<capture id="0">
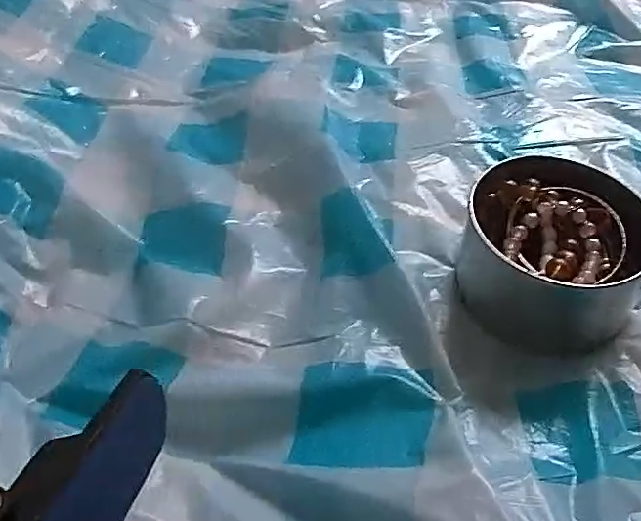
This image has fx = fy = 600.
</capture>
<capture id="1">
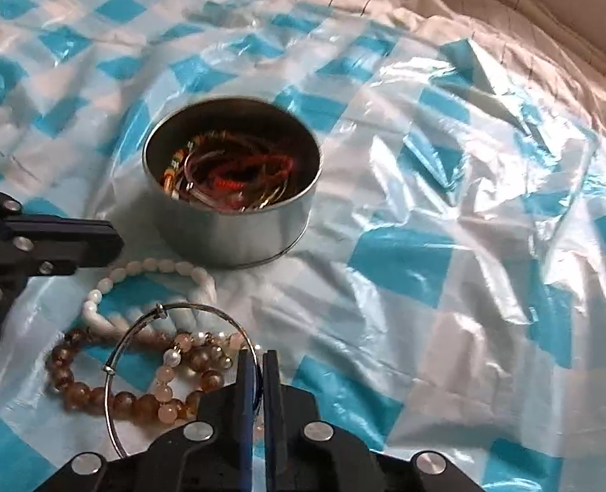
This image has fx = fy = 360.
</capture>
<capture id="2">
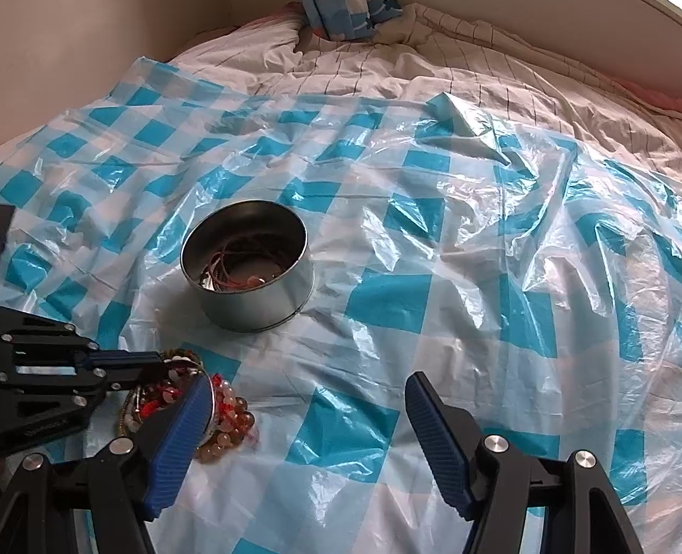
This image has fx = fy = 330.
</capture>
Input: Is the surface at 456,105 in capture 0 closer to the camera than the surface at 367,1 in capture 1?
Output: yes
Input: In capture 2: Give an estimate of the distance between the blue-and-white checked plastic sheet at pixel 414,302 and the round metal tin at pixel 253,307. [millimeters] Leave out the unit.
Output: 115
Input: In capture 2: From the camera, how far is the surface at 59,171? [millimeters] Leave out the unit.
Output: 330
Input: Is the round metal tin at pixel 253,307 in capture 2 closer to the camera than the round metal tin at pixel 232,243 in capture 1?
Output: no
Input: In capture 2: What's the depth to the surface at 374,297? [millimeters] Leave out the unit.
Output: 246
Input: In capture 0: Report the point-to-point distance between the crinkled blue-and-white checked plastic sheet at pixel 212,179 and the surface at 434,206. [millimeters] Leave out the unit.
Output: 136
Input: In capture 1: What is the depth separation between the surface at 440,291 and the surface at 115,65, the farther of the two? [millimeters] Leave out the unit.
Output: 125
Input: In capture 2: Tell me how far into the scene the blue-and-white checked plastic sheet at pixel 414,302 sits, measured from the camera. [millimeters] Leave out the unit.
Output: 238
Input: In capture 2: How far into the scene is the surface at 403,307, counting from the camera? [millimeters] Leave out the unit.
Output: 236
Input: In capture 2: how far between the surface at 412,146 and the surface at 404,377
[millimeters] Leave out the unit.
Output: 325
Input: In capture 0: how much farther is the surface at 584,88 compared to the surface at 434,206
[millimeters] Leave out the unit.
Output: 105
